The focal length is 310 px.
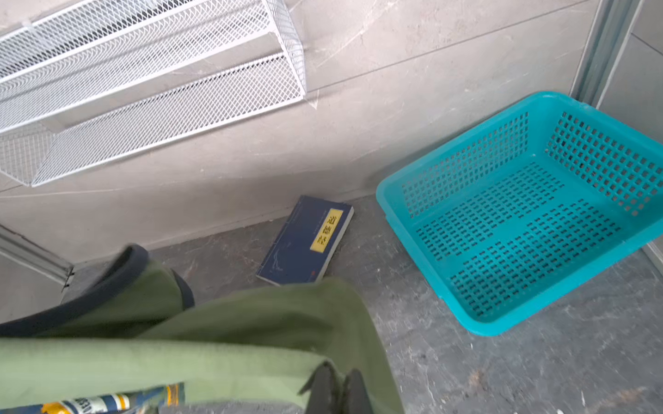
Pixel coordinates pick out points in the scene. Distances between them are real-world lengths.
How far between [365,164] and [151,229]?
0.51 metres

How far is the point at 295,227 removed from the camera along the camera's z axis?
632mm

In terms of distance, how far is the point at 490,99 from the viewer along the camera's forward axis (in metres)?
0.53

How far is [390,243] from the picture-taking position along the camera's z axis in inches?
22.13

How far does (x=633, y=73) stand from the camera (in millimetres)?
437

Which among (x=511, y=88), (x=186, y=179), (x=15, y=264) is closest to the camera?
(x=511, y=88)

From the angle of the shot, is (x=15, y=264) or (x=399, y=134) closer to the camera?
(x=399, y=134)

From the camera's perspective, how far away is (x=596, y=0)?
422mm

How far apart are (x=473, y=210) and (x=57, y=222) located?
2.857 feet

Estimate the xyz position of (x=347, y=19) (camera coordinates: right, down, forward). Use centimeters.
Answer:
(2.3, -24.3, 42.8)

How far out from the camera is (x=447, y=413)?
396mm

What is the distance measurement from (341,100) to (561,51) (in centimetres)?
35.0

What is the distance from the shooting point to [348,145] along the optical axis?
1.917 feet

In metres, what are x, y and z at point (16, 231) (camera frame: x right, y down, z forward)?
(-0.706, 0.050, 0.725)

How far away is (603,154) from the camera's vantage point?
0.46 meters

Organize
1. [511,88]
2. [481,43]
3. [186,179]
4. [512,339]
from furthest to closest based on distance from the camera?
[186,179] → [511,88] → [481,43] → [512,339]

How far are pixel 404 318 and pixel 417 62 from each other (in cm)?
37.2

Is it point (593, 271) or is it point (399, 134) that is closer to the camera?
point (593, 271)

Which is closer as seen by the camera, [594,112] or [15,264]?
[594,112]

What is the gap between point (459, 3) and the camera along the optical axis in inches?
16.46

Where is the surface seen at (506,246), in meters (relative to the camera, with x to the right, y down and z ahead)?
(0.281, 0.061, 0.491)

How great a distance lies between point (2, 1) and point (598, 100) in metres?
0.87

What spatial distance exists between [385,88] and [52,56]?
45.8cm
